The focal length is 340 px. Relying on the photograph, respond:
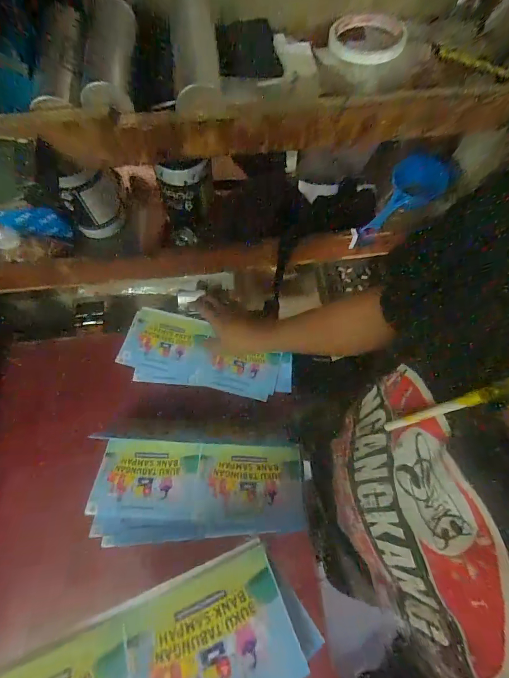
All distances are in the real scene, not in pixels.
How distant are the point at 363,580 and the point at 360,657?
0.065 m

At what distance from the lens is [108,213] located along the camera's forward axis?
0.576m

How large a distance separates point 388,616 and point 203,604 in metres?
0.189

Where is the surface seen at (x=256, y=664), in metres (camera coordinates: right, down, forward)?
(0.001, 0.294, 0.312)

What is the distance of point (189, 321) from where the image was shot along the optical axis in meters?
0.698

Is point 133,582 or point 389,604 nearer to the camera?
point 389,604

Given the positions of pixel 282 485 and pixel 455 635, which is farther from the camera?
pixel 282 485

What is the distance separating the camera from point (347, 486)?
0.390m

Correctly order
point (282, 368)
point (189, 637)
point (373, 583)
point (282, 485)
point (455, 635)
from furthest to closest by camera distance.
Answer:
point (282, 368), point (282, 485), point (373, 583), point (189, 637), point (455, 635)

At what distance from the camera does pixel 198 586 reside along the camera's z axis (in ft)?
1.171

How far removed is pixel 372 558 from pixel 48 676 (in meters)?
0.328

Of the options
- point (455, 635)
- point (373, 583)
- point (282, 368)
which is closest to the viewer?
point (455, 635)

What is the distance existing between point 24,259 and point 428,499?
0.680 m

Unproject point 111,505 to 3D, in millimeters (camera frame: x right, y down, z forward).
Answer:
(-206, 240, 485)

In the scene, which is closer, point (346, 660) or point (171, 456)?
point (346, 660)

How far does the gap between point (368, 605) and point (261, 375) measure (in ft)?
1.217

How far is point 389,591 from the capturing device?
34.5 cm

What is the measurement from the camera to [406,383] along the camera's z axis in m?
0.295

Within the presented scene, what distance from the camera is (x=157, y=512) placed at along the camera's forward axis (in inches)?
18.84

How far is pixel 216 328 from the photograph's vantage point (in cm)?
59.6

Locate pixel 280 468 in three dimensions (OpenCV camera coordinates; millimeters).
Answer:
(38, 194, 509)

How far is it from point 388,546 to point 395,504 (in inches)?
1.85

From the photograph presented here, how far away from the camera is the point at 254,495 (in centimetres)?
48.8
